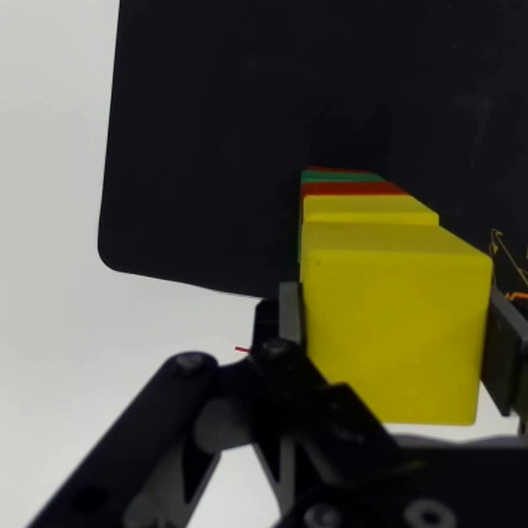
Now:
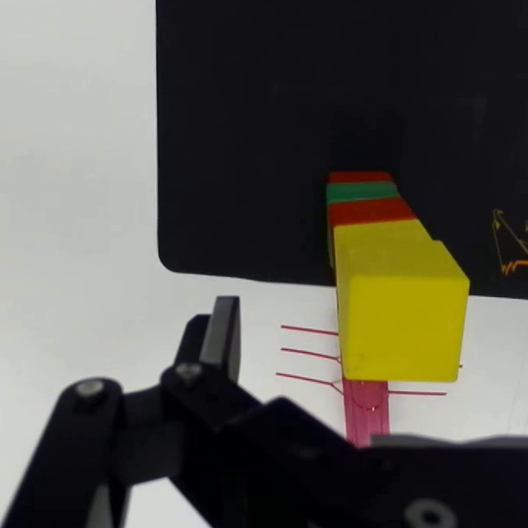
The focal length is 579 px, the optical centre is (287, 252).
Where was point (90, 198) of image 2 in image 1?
[22, 174]
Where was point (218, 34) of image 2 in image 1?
out of view
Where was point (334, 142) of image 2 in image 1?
[313, 132]
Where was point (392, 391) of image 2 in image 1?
hidden
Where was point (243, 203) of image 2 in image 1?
[202, 196]
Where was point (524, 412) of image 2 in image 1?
hidden
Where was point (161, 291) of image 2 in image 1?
[95, 294]
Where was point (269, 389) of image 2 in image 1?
hidden
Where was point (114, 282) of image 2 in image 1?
[40, 279]
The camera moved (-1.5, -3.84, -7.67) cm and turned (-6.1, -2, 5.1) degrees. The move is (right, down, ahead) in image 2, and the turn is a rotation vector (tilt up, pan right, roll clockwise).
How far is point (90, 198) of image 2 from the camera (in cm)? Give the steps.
Same point in image 1: (22, 174)
Lens distortion: small
Without the rotation = (22, 174) rotated by (6.1, 2, -5.1) degrees = (33, 135)
Parallax in y = 135 - 198 = -63 px
Pixels from centre = 135 - 252 = -117 px
Depth = (focal length * move down - pixels from centre * move ahead) / parallax = (579 * (-3.84) - (-117) * (-7.67)) / (-63) = (-2223.36 - 897.39) / (-63) = -3120.75 / (-63) = 49.5 cm
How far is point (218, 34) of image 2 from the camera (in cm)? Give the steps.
Same point in image 1: out of view, so can't triangulate
Depth ~ 44.8 cm
